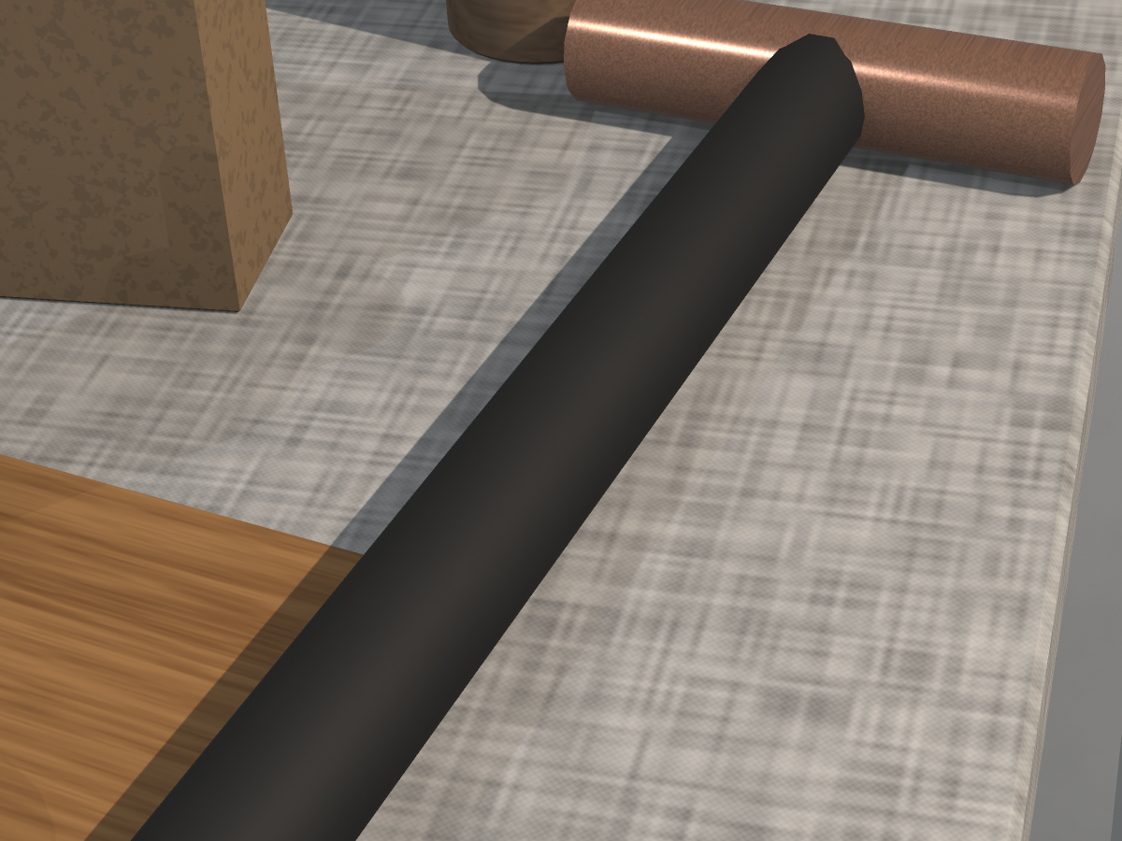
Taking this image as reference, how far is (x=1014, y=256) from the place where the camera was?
486mm

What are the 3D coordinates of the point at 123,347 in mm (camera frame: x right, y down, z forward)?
(-83, -14, 476)

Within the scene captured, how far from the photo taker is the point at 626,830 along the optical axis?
363mm

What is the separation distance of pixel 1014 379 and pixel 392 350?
0.116 m

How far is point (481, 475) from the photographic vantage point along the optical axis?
1.290 ft

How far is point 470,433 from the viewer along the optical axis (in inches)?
15.98

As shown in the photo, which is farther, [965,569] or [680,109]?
[680,109]

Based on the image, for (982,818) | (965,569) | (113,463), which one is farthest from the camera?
(113,463)

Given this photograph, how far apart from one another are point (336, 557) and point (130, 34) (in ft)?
0.349

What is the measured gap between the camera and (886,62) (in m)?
0.504

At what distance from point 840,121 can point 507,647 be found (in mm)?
152

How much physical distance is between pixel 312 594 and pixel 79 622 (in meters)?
0.038

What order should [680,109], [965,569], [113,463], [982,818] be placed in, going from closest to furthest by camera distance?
[982,818]
[965,569]
[113,463]
[680,109]

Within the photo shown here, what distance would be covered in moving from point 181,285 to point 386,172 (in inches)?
2.48

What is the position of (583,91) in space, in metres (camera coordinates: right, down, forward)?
(0.005, -0.071, 0.536)

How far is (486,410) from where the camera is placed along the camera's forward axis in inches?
16.20

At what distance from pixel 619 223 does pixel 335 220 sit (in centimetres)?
5.8

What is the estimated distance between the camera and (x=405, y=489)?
0.434 meters

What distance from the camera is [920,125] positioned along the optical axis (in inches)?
19.83

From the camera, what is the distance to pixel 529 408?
1.337 ft

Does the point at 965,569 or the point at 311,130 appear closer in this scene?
the point at 965,569

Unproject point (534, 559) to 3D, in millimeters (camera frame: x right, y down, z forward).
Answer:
(-4, 22, 392)

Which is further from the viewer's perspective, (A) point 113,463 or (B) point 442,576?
(A) point 113,463
